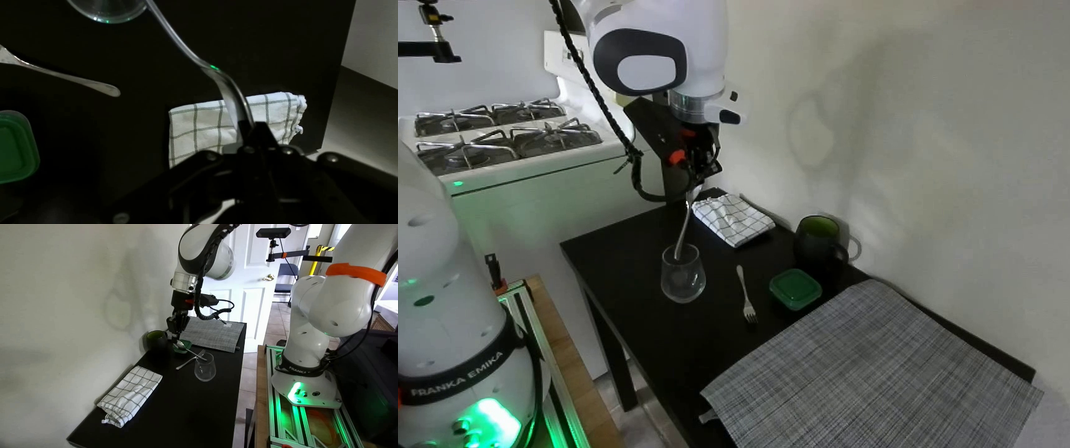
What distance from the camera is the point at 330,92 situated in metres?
0.48

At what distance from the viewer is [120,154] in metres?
0.40

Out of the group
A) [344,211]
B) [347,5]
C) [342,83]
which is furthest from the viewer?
[342,83]

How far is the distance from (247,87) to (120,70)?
7.48 inches

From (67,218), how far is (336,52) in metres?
0.46

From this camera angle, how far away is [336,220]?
7.6 centimetres

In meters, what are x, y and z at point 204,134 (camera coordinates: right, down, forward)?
(0.008, 0.034, 0.413)

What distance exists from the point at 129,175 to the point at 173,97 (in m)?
0.14

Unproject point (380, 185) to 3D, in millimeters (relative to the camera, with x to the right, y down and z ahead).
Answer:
(68, 28, 101)

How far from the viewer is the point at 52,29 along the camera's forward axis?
0.949 ft

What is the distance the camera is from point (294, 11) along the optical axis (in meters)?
0.38

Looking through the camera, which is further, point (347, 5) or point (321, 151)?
point (321, 151)

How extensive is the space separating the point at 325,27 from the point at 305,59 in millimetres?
54

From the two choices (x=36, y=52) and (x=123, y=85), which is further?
(x=123, y=85)

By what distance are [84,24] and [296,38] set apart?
0.29 meters

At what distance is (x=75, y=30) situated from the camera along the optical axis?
11.72 inches

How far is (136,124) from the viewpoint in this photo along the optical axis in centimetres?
38.2

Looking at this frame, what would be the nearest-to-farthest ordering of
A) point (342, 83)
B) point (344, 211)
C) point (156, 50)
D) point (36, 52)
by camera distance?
point (344, 211) → point (36, 52) → point (156, 50) → point (342, 83)

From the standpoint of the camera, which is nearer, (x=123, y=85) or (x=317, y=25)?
(x=123, y=85)

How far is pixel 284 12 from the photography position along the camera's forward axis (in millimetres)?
375

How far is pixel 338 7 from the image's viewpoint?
402mm

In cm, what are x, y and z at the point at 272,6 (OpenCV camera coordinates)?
(9.9, -14.3, 36.4)

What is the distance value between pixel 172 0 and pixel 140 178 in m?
0.27
